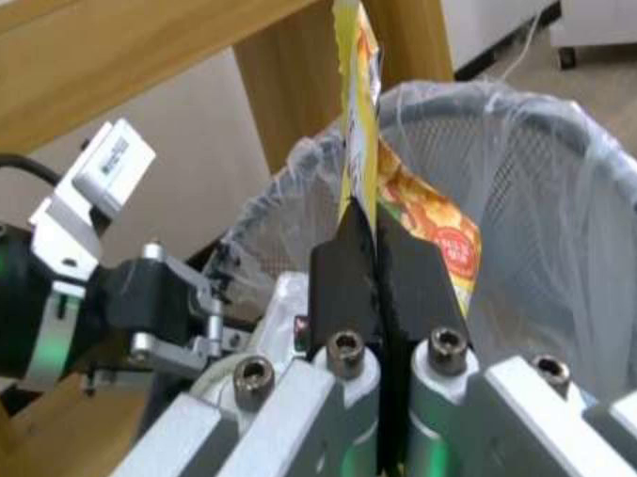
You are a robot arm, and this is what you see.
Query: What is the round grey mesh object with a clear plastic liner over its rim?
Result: It is a trash bin lined with a plastic bag.
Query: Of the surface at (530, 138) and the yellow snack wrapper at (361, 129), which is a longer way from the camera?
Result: the surface at (530, 138)
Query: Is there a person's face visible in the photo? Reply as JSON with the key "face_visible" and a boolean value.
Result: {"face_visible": false}
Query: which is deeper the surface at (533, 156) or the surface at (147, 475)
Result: the surface at (533, 156)
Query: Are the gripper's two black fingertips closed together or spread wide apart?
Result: Closed together
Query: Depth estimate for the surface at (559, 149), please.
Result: 237 mm
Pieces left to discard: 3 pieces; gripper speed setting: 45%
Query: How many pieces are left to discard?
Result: 3 pieces
